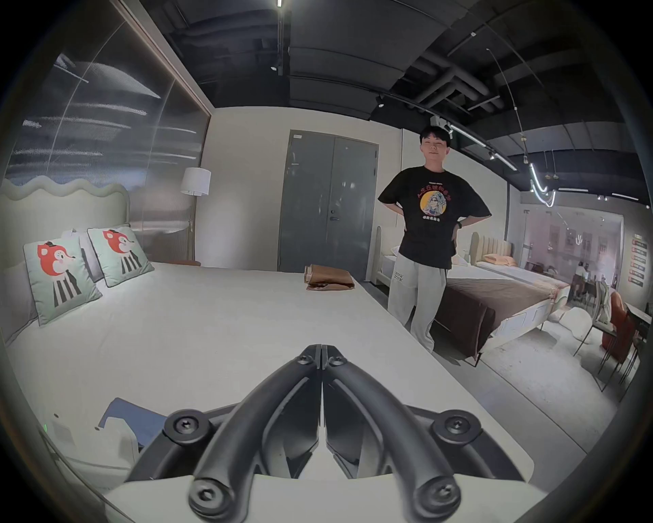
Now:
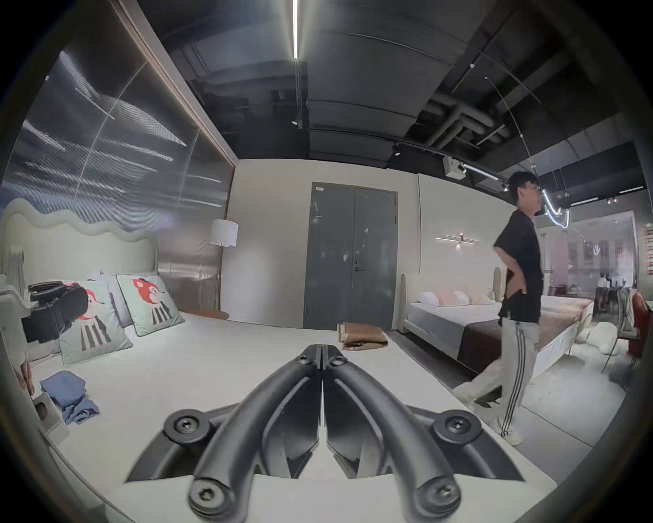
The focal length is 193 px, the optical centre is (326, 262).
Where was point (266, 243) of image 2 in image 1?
[240, 192]
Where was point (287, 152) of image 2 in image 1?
[266, 100]
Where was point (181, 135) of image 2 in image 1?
[155, 87]
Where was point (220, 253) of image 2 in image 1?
[194, 205]
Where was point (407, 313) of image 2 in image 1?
[381, 265]
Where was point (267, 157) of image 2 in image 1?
[245, 105]
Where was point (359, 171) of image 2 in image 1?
[340, 122]
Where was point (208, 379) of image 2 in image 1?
[167, 318]
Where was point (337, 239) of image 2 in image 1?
[313, 188]
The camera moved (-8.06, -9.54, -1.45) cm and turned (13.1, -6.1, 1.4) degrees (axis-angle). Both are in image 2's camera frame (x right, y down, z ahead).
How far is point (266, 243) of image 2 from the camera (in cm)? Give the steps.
In image 1: (240, 192)
Lens distortion: too large to triangulate
Estimated depth ≈ 289.0 cm
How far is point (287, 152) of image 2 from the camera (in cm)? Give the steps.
In image 1: (266, 100)
Lens distortion: too large to triangulate
Estimated depth ≈ 296.3 cm
